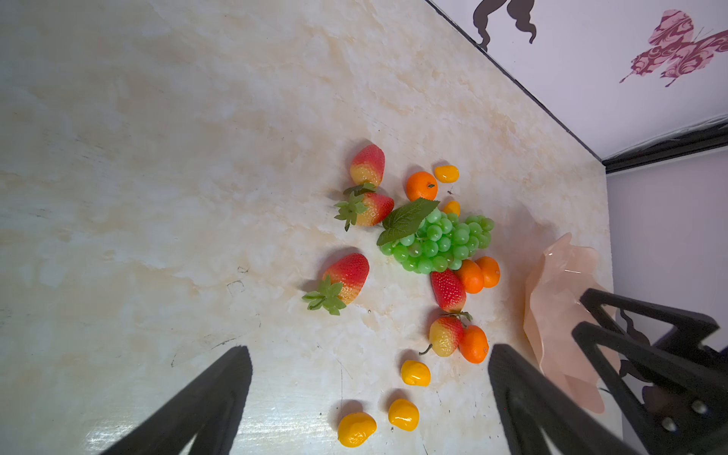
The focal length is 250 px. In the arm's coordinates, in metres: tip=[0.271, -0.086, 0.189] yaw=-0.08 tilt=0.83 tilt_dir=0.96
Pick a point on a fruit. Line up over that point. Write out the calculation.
Fruit: at (438, 244)
Going straight down, the gripper lands at: (278, 311)
Gap right in the picture ≈ 0.178 m
Gap up in the picture ≈ 0.066 m
Picture right, in the arm's axes = (cos(yaw), sin(yaw)) = (cos(-0.08), sin(-0.08)) = (0.997, -0.080)
Picture up, in the arm's axes = (-sin(yaw), cos(yaw)) = (0.080, 0.997)
Move = gap right * picture right + gap up * picture up = 0.178 * (0.997, -0.080) + 0.066 * (0.080, 0.997) = (0.183, 0.052) m
New position = tip + move = (0.271, -0.086) + (0.183, 0.052) = (0.454, -0.034) m
Distance to move = sqrt(0.183^2 + 0.052^2) = 0.190 m
Already lined up (within 0.02 m)? 0.190 >= 0.02, so no
